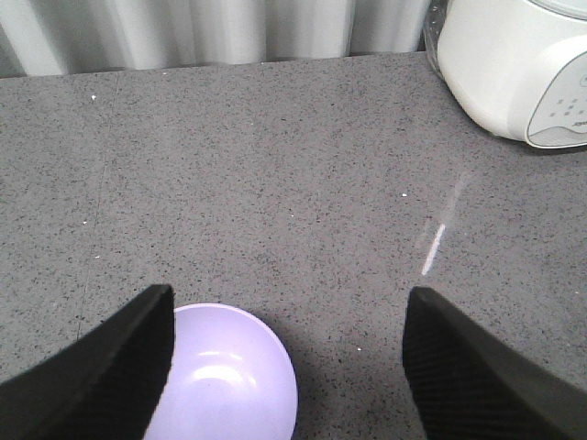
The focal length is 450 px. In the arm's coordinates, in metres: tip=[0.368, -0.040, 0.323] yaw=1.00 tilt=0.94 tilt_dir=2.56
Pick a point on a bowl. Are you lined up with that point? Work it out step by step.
Bowl: pixel (231, 390)
Spot straight below the gripper: (282, 426)
Error right in the image ≈ -0.039 m
Error up in the image ≈ 0.030 m
Image right, in the arm's axes = (cos(yaw), sin(yaw)) = (cos(1.00), sin(1.00)) = (0.540, 0.841)
Image up, in the arm's axes = (-sin(yaw), cos(yaw)) = (-0.841, 0.540)
Move = error right * image right + error up * image up = -0.039 * (0.540, 0.841) + 0.030 * (-0.841, 0.540) = (-0.046, -0.017) m
New position = tip + move = (0.368, -0.040) + (-0.046, -0.017) = (0.322, -0.057) m
Distance to move = sqrt((-0.046)^2 + (-0.017)^2) = 0.049 m
Lined up (within 0.02 m)? 0.049 >= 0.02, so no
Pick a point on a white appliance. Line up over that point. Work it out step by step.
White appliance: pixel (510, 57)
Spot straight below the gripper: (282, 426)
Error right in the image ≈ 0.214 m
Error up in the image ≈ 0.323 m
Image right, in the arm's axes = (cos(yaw), sin(yaw)) = (cos(1.00), sin(1.00)) = (0.540, 0.841)
Image up, in the arm's axes = (-sin(yaw), cos(yaw)) = (-0.841, 0.540)
Move = error right * image right + error up * image up = 0.214 * (0.540, 0.841) + 0.323 * (-0.841, 0.540) = (-0.156, 0.354) m
New position = tip + move = (0.368, -0.040) + (-0.156, 0.354) = (0.212, 0.314) m
Distance to move = sqrt((-0.156)^2 + 0.354^2) = 0.387 m
Lined up before the move (within 0.02 m)? 0.387 >= 0.02, so no
